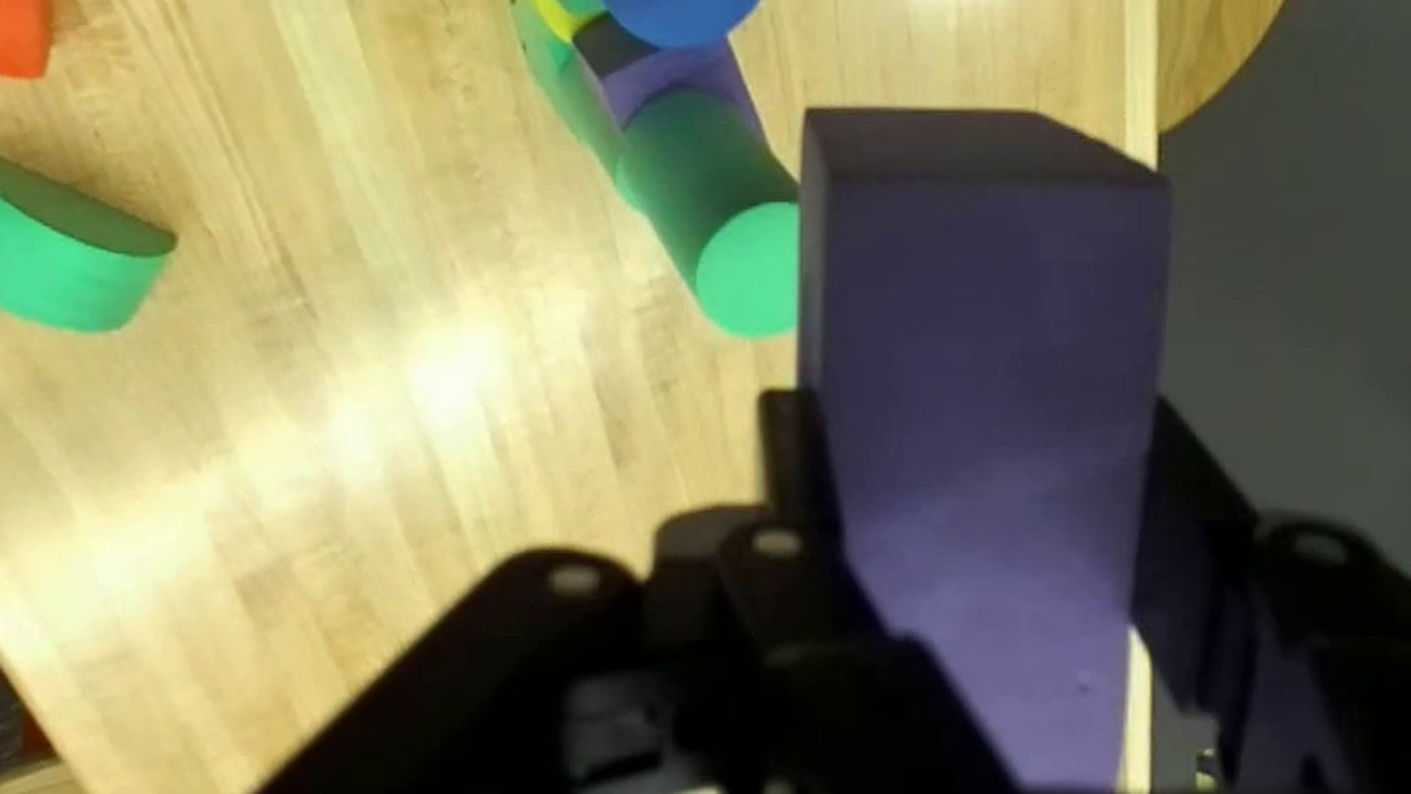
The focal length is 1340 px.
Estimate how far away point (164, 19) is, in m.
0.49
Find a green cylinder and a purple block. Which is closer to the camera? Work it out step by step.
Green cylinder: at (701, 175), depth ≈ 32.8 cm
Purple block: at (629, 71), depth ≈ 36.1 cm
Compare the depths: 32.8 < 36.1
Closer: green cylinder
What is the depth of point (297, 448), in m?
0.59
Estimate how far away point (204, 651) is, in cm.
62.7
